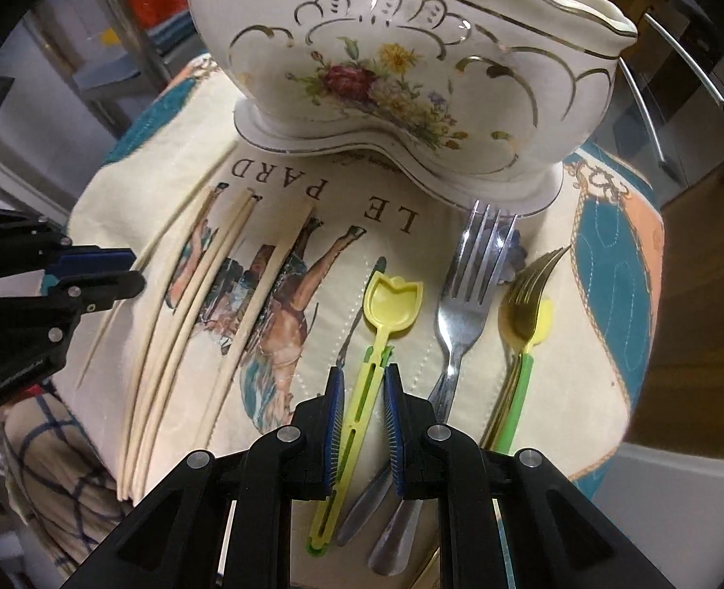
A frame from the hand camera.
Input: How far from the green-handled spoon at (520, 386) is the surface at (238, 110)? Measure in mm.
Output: Around 208 mm.
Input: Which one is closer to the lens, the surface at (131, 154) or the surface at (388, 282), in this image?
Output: That's the surface at (388, 282).
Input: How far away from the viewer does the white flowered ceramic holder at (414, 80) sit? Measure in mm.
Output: I'd say 76 mm.
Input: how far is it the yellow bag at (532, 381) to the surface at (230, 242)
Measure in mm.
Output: No yellow bag in view, so I can't say.
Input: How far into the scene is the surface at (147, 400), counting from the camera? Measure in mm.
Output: The depth is 123 mm.
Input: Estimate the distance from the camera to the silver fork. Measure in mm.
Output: Looks like 129 mm.
